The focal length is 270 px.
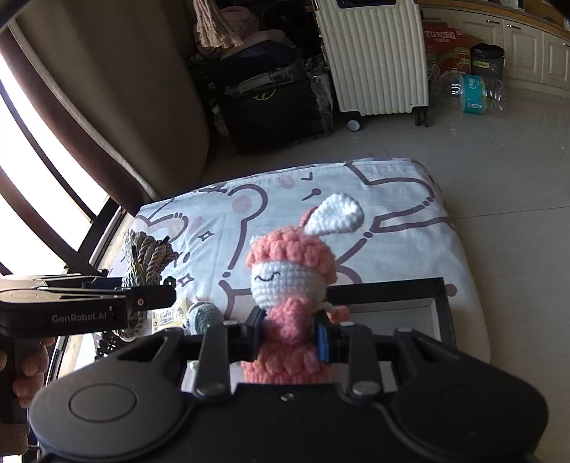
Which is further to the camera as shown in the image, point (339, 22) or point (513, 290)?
point (339, 22)

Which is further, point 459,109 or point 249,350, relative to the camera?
point 459,109

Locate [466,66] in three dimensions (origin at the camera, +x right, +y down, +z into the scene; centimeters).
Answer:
(81.1, -83.0, 79.6)

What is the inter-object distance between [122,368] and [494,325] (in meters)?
0.56

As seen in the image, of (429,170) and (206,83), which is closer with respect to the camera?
(429,170)

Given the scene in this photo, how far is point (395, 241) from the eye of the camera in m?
0.37

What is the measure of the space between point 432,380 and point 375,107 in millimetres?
986

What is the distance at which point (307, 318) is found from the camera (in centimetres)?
11.9

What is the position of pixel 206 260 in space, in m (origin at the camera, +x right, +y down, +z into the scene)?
(-0.146, 0.023, 0.451)

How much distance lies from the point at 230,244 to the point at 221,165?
65.1cm

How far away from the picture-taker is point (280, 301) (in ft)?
0.40

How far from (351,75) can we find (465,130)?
471 mm

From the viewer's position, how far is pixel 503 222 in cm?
50.5

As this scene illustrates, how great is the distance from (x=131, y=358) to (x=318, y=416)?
60 millimetres

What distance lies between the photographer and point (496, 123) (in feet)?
2.45

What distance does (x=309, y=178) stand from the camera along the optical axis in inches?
19.84

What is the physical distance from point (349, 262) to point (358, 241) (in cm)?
4.0

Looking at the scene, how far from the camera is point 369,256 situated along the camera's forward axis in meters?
0.36

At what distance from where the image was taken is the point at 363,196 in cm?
44.0

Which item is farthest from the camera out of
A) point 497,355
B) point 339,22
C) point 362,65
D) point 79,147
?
point 362,65

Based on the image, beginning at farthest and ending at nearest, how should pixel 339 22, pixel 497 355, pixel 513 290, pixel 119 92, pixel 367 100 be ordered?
pixel 367 100, pixel 339 22, pixel 119 92, pixel 513 290, pixel 497 355

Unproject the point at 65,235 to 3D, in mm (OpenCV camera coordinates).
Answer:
(-630, -33, 547)

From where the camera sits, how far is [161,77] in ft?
2.28
